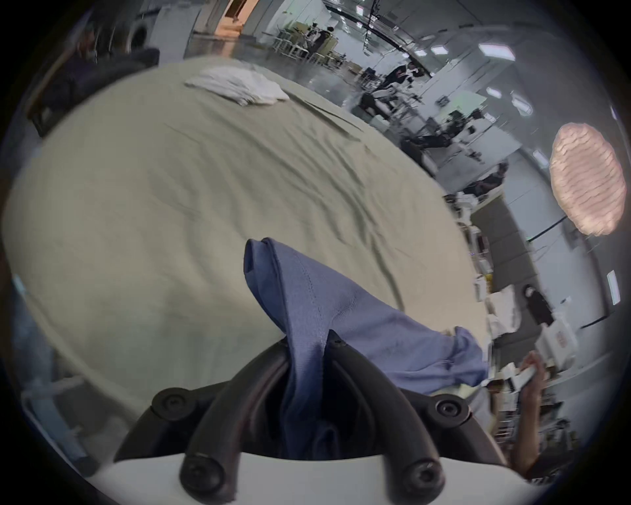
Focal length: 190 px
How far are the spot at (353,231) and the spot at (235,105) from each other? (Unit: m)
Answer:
approx. 0.419 metres
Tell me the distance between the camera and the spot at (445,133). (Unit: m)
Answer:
approx. 1.867 metres
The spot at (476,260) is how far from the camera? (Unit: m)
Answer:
approx. 0.741 metres
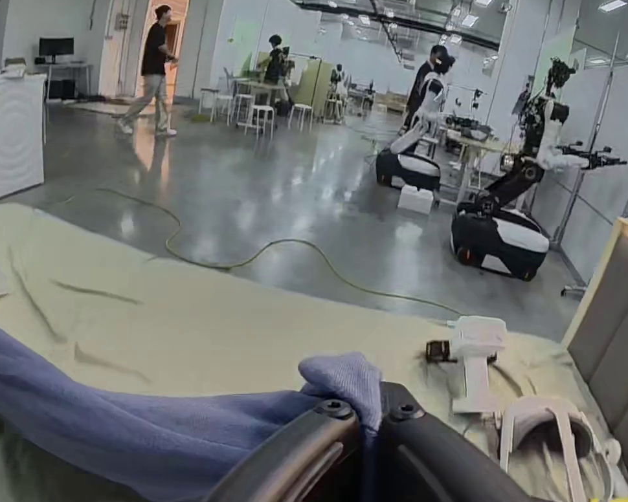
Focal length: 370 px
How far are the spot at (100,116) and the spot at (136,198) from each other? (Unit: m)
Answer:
approx. 3.684 metres
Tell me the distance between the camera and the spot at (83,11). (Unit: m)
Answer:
approx. 5.314 metres
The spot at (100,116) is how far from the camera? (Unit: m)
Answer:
approx. 5.015 metres
